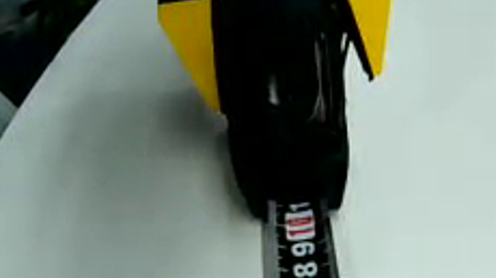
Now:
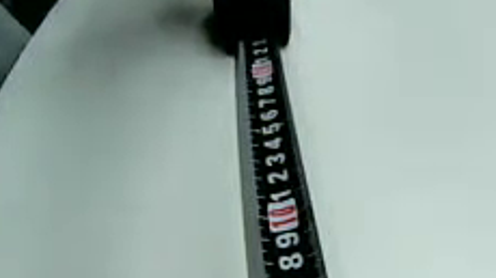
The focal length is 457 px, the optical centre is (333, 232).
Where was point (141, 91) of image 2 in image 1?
[121, 273]
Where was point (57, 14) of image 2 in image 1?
[41, 88]
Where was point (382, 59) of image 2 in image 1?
[469, 253]
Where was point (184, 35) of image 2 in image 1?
[186, 166]
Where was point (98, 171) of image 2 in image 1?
out of view
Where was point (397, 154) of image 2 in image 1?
out of view
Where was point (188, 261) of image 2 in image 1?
out of view
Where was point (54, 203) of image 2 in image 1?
out of view
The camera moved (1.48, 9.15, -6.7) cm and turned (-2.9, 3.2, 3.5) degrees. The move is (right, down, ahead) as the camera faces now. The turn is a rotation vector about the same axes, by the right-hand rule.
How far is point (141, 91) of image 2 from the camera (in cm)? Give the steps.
Match in image 1: (121, 273)
Lens distortion: too large to triangulate
Estimated depth ≈ 22.9 cm
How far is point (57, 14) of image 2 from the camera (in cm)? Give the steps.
Match in image 1: (41, 88)
Lens distortion: too large to triangulate
Estimated depth ≈ 31.8 cm
